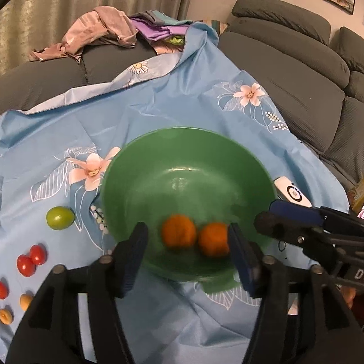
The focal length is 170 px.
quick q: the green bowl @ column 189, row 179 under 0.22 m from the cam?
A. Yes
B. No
B. No
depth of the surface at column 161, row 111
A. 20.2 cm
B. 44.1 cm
B. 44.1 cm
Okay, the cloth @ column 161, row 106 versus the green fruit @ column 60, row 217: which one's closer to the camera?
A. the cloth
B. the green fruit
B. the green fruit
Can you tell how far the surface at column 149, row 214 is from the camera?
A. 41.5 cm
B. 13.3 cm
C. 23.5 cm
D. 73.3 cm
C. 23.5 cm
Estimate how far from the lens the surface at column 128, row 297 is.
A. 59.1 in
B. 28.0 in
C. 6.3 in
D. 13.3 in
C. 6.3 in
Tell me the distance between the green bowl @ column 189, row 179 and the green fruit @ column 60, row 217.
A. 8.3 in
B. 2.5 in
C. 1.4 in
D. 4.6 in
A. 8.3 in
